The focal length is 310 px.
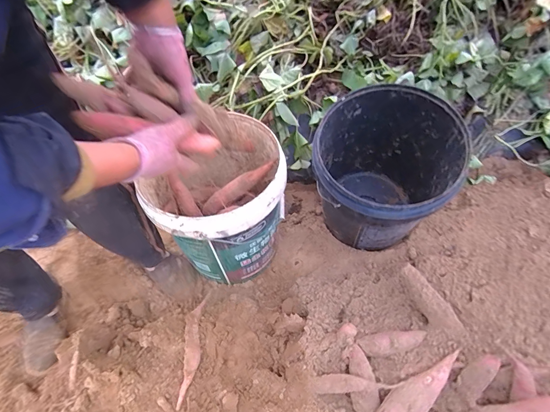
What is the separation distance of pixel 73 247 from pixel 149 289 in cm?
29.5

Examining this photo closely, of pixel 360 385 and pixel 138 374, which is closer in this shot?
pixel 360 385

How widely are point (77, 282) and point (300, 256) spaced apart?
0.644 m

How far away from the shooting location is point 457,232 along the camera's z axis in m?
0.867

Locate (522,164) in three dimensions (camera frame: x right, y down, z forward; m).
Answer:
(0.734, -0.121, 0.939)

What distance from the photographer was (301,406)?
1.936ft

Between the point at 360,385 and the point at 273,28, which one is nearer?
the point at 360,385

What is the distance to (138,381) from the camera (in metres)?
0.639

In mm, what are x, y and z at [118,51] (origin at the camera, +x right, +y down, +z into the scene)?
(-448, -441, 903)

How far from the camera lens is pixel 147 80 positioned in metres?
0.469

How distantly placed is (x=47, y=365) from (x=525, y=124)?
4.653ft

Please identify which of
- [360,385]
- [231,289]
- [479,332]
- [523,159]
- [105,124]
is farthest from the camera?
[523,159]

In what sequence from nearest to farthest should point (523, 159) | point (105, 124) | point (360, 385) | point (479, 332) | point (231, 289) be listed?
point (105, 124), point (360, 385), point (479, 332), point (231, 289), point (523, 159)

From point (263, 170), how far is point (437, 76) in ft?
1.882

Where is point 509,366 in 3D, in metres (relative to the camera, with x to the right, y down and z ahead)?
(0.435, 0.299, 0.572)

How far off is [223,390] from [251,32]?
0.898 metres

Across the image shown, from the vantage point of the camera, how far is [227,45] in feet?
2.973

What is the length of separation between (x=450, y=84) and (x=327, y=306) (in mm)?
708

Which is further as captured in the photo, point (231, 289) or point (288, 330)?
point (231, 289)

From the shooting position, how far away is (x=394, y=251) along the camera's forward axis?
0.853 metres

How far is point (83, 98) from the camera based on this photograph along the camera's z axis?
441mm

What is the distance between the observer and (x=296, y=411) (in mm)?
584

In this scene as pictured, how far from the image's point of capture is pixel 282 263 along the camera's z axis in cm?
88.3
